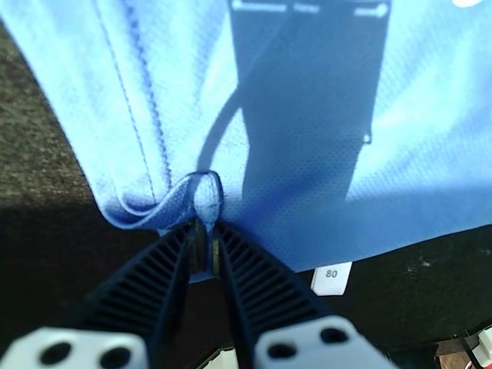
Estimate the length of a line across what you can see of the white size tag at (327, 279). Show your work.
True size ≈ 1.8 cm
Edge pixels: (312, 280), (348, 278)
Size in pixels = √((348 − 312)² + (280 − 278)²) = 36 px
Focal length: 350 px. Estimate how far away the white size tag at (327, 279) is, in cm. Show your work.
Distance = focal length × true size / size in pixels = 350 × 1.8 / 36 = 17.5 cm
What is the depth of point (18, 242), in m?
0.13
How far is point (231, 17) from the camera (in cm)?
9.6
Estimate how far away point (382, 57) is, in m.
0.11
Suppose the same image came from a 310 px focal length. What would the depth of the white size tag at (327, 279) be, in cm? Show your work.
Distance = focal length × true size / size in pixels = 310 × 1.8 / 36 = 15.5 cm
